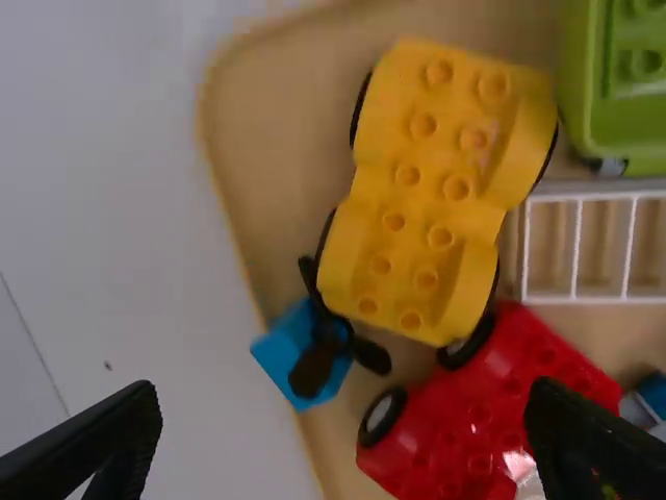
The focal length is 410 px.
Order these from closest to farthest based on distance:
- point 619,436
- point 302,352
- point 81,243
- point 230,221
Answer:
point 619,436 < point 302,352 < point 230,221 < point 81,243

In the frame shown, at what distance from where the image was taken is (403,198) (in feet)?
0.452

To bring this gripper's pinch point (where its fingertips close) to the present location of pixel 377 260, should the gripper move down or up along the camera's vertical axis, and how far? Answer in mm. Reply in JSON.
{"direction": "up", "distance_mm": 32}

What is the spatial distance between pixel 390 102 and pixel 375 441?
0.417ft

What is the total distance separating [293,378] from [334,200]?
0.229 feet

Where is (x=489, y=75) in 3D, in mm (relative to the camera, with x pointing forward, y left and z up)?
(122, -45, 54)

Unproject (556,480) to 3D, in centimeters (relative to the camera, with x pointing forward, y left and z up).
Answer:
(8.3, -4.4, -4.6)

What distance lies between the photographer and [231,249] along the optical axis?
179mm

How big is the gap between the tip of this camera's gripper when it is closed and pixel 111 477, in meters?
0.050

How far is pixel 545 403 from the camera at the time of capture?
8.6cm

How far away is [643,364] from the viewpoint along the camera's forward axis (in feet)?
0.514

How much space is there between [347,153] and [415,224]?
0.041 m

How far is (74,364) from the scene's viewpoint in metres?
0.215

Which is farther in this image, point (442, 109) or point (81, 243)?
point (81, 243)

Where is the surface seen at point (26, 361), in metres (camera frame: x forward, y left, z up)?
(0.221, 0.173, -0.059)

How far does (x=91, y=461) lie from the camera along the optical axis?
0.070 m

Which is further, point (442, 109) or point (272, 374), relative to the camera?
point (272, 374)

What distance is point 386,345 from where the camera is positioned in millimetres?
175

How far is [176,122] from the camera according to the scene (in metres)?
0.169

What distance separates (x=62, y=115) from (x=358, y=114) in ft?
0.457

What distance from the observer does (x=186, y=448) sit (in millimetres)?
217

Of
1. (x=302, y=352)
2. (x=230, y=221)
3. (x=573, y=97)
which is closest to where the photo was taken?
(x=573, y=97)

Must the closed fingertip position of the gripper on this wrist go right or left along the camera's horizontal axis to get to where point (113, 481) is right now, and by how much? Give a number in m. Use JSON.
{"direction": "left", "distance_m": 0.046}

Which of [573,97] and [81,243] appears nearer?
[573,97]

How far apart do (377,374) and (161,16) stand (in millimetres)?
168

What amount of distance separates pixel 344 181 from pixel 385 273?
4.2 centimetres

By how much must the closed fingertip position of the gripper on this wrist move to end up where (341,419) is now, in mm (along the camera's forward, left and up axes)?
(97, 1, -44)
